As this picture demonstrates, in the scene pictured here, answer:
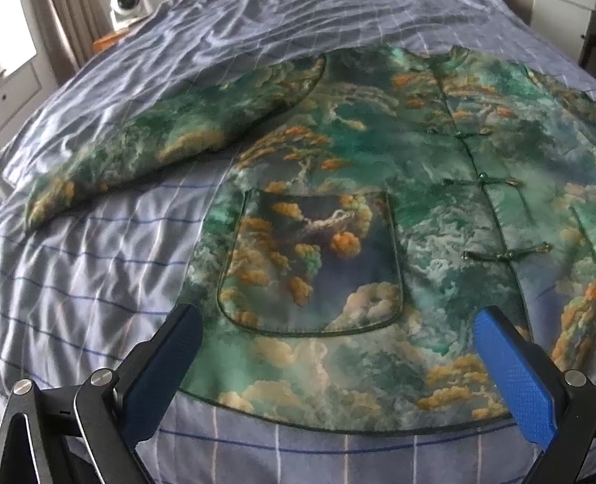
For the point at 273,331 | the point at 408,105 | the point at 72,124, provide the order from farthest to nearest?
the point at 72,124, the point at 408,105, the point at 273,331

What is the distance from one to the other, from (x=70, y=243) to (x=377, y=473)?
41.5 cm

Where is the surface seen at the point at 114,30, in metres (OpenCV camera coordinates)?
(-1.273, -1.340, 1.590)

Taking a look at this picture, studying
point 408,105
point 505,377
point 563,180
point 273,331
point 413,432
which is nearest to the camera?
point 505,377

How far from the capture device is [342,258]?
0.870 feet

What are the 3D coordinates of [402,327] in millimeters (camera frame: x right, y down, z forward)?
(72, 62, 220)

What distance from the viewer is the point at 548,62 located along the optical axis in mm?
518

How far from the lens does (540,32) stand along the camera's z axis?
1.120 meters

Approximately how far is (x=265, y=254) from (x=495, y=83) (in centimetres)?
46.6

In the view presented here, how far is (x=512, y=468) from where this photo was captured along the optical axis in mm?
170

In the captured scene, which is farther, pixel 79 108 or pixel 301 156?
pixel 79 108

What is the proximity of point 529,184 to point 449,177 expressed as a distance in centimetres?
9.3

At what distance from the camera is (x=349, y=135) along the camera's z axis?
1.227 ft

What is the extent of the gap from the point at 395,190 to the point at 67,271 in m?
0.383

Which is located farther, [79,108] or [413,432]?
[79,108]

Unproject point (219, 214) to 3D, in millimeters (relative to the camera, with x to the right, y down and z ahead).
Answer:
(-78, -26, 317)

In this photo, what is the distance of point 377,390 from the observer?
198 millimetres

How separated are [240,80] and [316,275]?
0.393 m

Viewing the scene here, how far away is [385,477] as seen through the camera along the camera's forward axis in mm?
192

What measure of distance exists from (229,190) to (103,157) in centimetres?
21.7

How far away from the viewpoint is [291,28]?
2.331 feet

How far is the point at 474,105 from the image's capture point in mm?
396

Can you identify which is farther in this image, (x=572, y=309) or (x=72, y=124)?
(x=72, y=124)
